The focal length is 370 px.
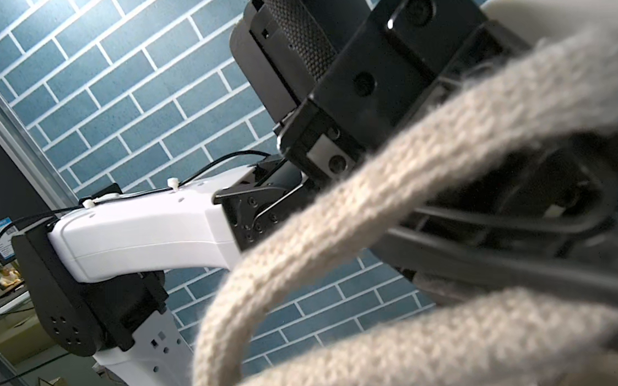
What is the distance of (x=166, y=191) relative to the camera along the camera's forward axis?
0.309 meters

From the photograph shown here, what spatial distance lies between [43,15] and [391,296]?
731 millimetres

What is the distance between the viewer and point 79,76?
66.1 centimetres

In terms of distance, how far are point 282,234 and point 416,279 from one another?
0.045 m

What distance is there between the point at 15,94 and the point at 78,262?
506mm

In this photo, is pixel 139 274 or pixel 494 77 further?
pixel 139 274

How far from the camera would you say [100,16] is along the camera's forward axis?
24.46 inches

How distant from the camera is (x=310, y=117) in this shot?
4.62 inches

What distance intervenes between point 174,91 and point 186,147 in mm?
89

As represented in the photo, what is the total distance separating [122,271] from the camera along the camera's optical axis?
32.7 cm

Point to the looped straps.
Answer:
(377, 217)

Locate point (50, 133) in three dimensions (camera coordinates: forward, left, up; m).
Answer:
(0.705, 0.449, 0.096)

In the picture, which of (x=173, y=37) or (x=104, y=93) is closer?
(x=173, y=37)

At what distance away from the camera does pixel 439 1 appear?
0.326 ft

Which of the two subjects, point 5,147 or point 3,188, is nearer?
point 5,147

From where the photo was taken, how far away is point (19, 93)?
0.689m

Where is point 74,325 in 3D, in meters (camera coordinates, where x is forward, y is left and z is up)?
(0.353, 0.210, -0.113)

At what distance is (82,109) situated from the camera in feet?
2.231
